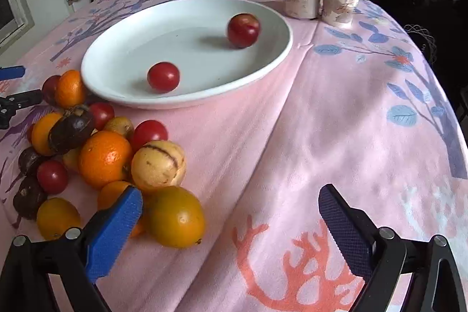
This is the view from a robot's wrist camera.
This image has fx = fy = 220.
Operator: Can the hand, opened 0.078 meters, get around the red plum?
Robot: yes
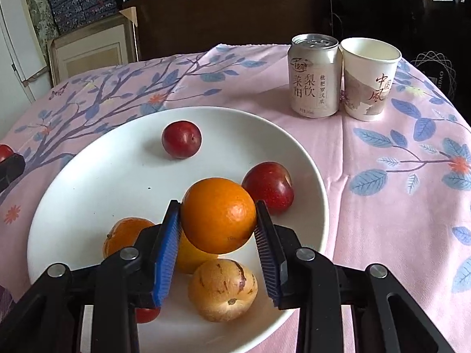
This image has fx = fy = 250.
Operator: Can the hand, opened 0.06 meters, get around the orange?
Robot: yes
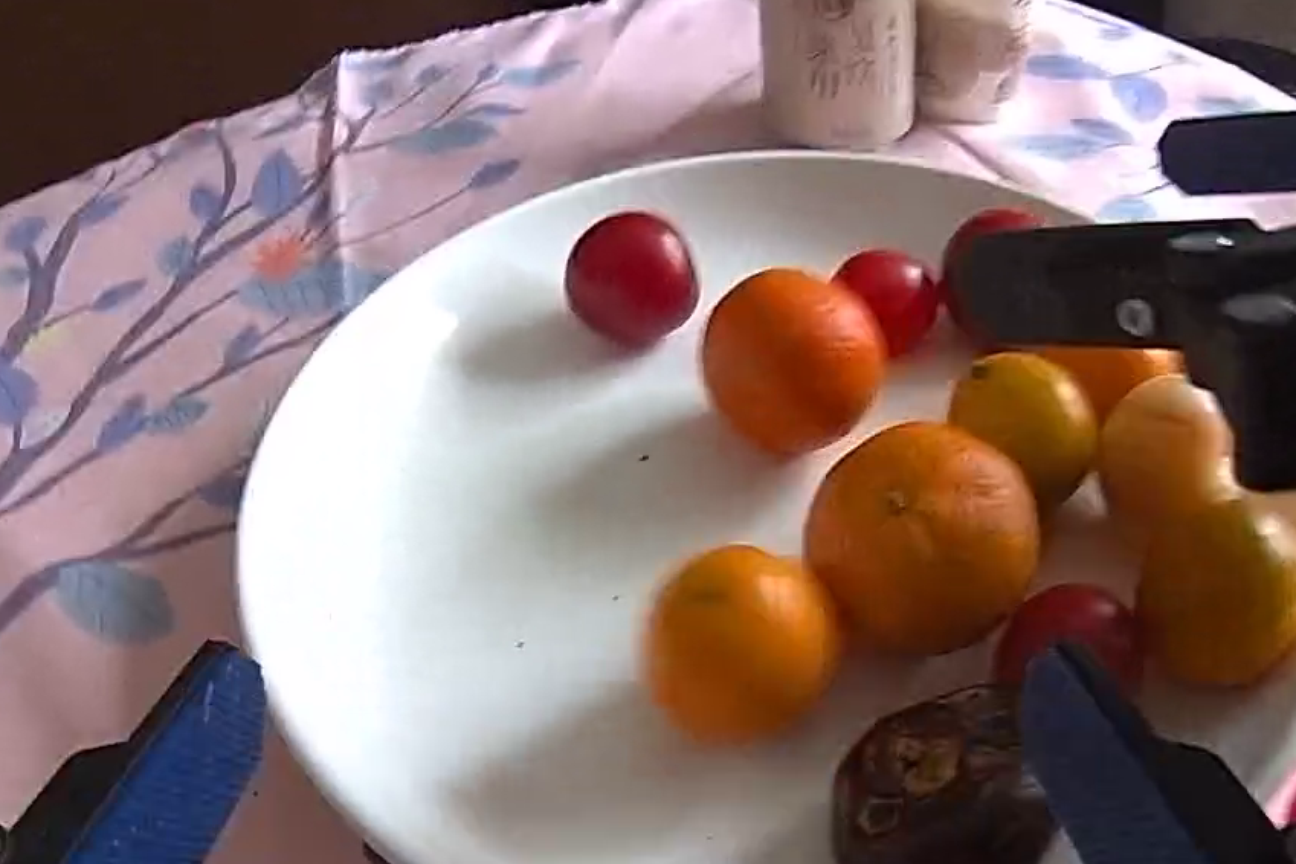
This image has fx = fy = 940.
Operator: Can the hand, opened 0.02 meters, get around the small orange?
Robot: no
